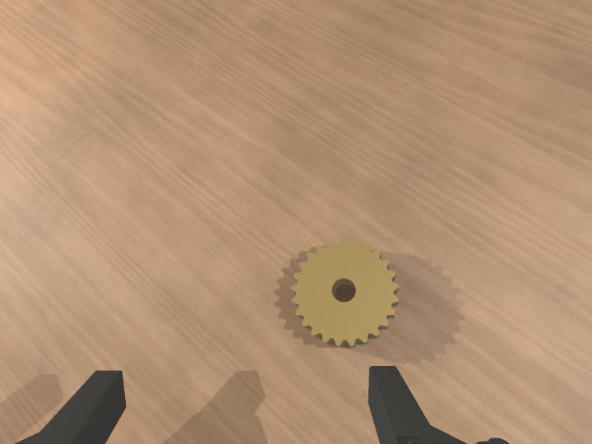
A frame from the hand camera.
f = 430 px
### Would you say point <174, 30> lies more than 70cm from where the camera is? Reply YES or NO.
NO

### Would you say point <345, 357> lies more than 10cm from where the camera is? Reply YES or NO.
YES

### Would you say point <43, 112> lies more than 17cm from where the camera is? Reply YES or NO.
YES

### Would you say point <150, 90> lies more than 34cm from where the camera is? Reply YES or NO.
NO

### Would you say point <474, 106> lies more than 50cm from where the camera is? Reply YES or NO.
NO

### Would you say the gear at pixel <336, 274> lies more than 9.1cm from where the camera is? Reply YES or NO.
YES

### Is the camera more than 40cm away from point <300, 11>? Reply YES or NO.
NO

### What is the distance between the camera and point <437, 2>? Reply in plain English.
Along the camera's viewing axis, point <437, 2> is 25.2cm out.

